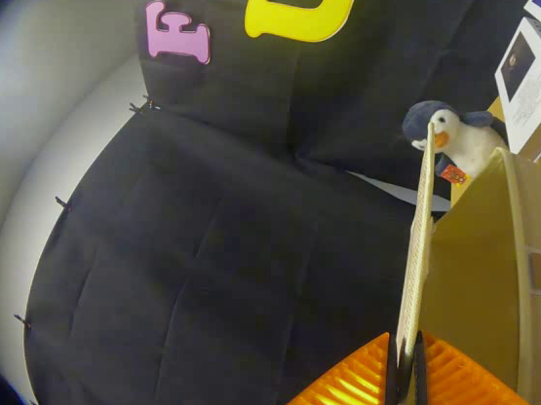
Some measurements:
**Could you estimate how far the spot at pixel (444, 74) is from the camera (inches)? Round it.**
27 inches, roughly.

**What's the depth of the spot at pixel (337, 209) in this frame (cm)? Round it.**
Approximately 104 centimetres.

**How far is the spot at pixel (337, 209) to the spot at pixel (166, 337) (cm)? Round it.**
Just about 71 centimetres.

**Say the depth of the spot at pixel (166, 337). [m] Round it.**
It's 0.80 metres away.

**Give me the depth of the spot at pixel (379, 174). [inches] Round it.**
Estimated at 44 inches.

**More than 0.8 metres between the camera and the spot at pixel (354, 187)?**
yes

